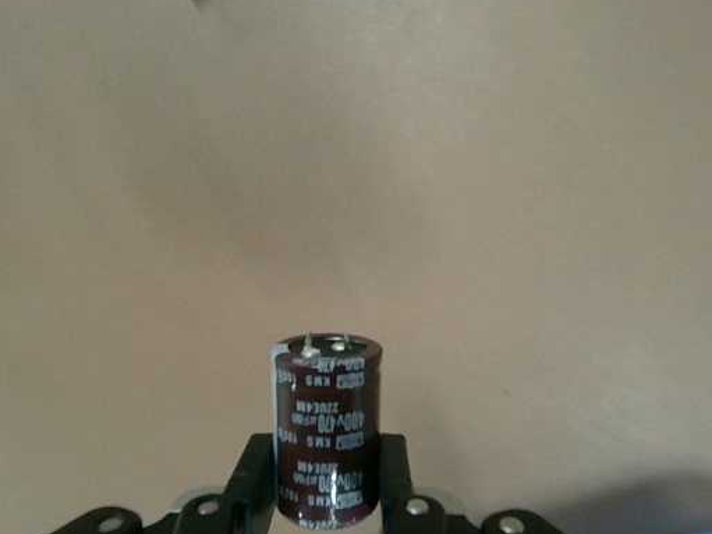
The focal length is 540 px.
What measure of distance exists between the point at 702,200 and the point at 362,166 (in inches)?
6.03

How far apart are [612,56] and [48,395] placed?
0.346 m

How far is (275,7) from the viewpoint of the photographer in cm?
26.6

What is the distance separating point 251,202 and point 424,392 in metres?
0.129

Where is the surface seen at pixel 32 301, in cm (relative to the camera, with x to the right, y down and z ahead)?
(-18.6, 2.0, 31.0)

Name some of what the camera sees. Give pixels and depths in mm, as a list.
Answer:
- dark-brown capacitor [326, 421]: 133 mm

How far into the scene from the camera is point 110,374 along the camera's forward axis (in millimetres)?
303

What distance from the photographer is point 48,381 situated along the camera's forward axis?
31.2cm

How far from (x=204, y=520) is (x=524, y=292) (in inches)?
7.31

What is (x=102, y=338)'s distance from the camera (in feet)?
0.991

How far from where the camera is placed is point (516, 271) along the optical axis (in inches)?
10.00

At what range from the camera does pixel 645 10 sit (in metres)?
0.234

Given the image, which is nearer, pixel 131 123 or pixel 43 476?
pixel 131 123

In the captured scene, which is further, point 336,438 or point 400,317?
point 400,317

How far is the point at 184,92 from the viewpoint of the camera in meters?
0.279

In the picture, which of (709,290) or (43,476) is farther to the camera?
(43,476)

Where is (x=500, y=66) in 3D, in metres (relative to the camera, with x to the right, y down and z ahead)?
(0.066, -0.092, 0.248)

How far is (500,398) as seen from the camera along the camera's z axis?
0.260m
